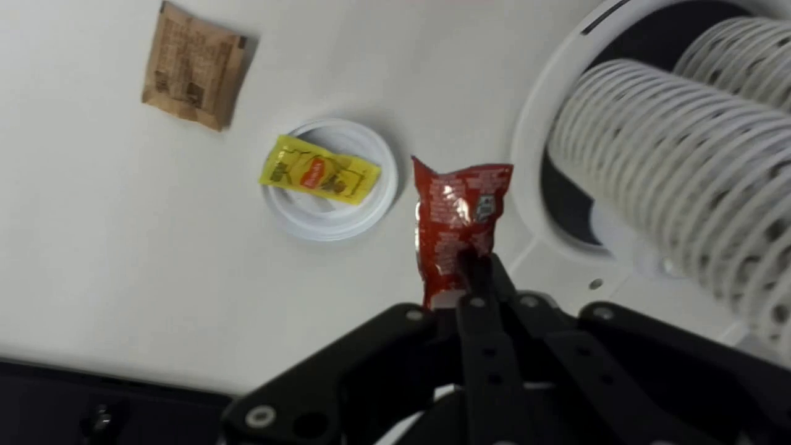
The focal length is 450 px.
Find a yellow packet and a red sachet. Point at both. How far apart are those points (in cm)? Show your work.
Yellow packet: pixel (306, 169), depth ≈ 31.0 cm
Red sachet: pixel (460, 206), depth ≈ 14.9 cm
Difference in the image plane ≈ 8.9 cm
Depth difference = 31.0 − 14.9 = 16.1 cm
Distance = √(difference in the image plane² + depth difference²) = √(8.9² + 16.1²) = 18.4 cm
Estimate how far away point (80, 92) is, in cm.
27.1
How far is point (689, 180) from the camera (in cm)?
22.0
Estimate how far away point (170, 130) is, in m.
0.294
